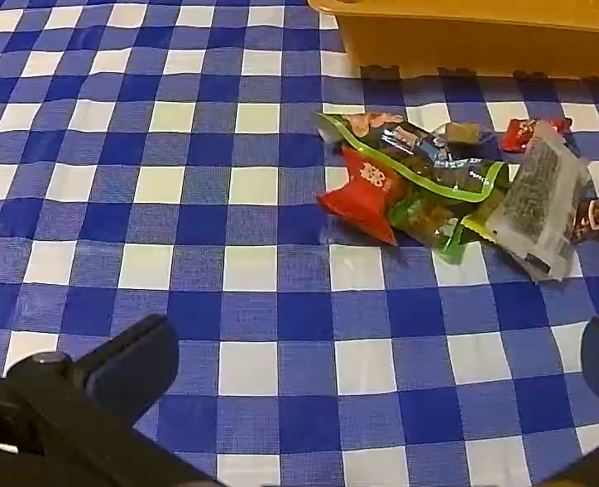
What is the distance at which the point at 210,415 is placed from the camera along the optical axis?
27.2 centimetres

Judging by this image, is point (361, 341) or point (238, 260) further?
point (238, 260)

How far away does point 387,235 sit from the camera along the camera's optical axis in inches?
12.22

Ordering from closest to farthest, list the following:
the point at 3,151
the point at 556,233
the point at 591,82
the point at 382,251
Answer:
the point at 556,233 < the point at 382,251 < the point at 3,151 < the point at 591,82

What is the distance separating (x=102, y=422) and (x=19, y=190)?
303 mm

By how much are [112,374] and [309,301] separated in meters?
0.204

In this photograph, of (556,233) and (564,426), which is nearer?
(564,426)

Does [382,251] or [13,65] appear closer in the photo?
[382,251]

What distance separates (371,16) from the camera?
0.346 metres

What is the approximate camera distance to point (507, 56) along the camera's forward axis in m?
0.387

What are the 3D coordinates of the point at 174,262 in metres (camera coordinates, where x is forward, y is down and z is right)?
(0.318, 0.011, -0.065)

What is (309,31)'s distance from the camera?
1.422 feet

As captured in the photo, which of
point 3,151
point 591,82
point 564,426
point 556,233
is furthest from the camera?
point 591,82

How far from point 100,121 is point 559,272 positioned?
11.31 inches

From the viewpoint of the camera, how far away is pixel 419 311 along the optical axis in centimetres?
30.2

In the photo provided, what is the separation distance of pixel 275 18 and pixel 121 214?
203 millimetres

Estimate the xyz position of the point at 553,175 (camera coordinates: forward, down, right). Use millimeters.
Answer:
(313, -35, 137)

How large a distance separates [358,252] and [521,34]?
0.183 metres

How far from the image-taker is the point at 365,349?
0.290 metres

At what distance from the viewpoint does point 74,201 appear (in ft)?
1.111

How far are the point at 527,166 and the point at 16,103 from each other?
0.332 metres

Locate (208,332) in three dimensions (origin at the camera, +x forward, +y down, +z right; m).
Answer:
(0.296, 0.043, -0.045)

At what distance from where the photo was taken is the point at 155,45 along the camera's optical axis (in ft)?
1.384
